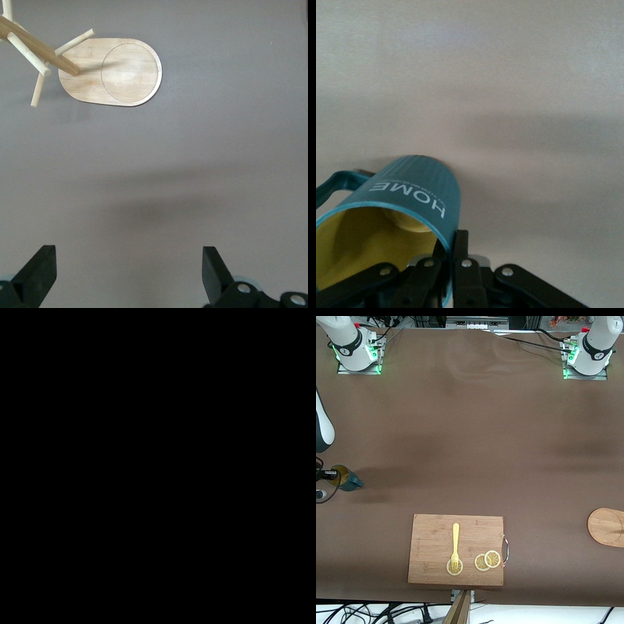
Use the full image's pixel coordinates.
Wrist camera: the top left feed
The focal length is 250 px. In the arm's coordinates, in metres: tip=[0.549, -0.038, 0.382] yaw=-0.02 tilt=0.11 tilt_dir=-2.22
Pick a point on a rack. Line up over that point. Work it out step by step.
Rack: pixel (125, 73)
Where the gripper would land: (152, 154)
Offset right in the image ≈ -0.054 m
Offset up in the image ≈ 0.172 m
Image right, in the arm's axes = (cos(yaw), sin(yaw)) = (cos(-0.02), sin(-0.02)) = (1.000, -0.020)
Image up, in the arm's axes = (-sin(yaw), cos(yaw)) = (0.020, 1.000)
Move = offset right × image right + offset up × image up = -0.054 × (1.000, -0.020) + 0.172 × (0.020, 1.000) = (-0.051, 0.173) m
Target = tip + move = (0.549, -0.038) + (-0.051, 0.173) = (0.498, 0.135) m
Distance to move = √((-0.051)² + 0.173²) = 0.180 m
Already lined up (within 0.02 m)? 0.180 ≥ 0.02, so no
